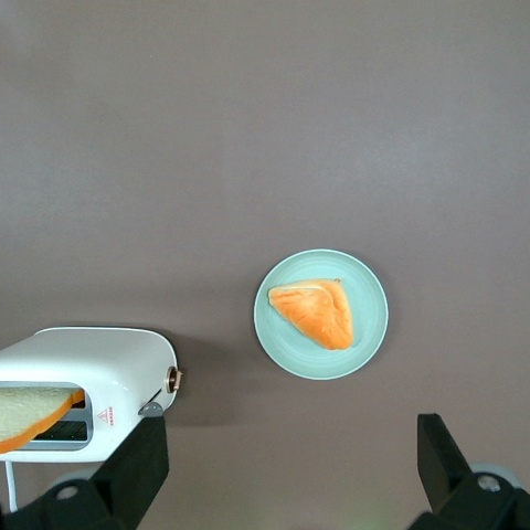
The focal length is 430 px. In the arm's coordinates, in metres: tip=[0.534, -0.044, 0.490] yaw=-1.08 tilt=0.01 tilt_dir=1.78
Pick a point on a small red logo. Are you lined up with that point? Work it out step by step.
Small red logo: pixel (108, 414)
Where the gripper would land: (321, 260)
Offset right in the image ≈ -0.258 m
Offset up in the image ≈ -0.162 m
Image right, in the arm's axes = (cos(yaw), sin(yaw)) = (cos(-1.08), sin(-1.08)) = (0.471, -0.882)
Image up, in the arm's axes = (-sin(yaw), cos(yaw)) = (0.882, 0.471)
Move = offset right × image right + offset up × image up = -0.258 × (0.471, -0.882) + (-0.162) × (0.882, 0.471) = (-0.264, 0.151) m
New position = tip + move = (0.534, -0.044) + (-0.264, 0.151) = (0.270, 0.107) m
Length of the move = √((-0.264)² + 0.151²) = 0.304 m
Lined up (within 0.02 m)? 0.304 ≥ 0.02, so no
